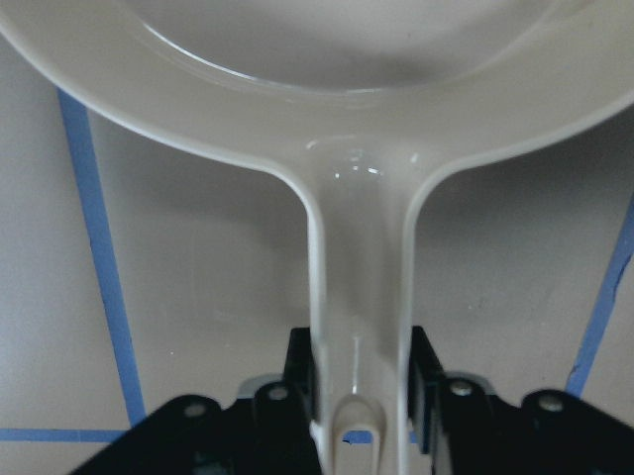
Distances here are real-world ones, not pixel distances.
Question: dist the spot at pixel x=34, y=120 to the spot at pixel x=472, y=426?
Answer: 0.189 m.

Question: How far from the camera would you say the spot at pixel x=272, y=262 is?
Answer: 0.212 m.

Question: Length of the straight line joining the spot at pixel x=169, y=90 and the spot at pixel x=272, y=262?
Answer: 0.089 m.

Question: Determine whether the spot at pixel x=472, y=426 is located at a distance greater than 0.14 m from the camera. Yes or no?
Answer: No.

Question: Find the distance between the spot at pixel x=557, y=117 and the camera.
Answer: 0.133 m.

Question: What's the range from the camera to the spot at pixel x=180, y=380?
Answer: 0.242 m.

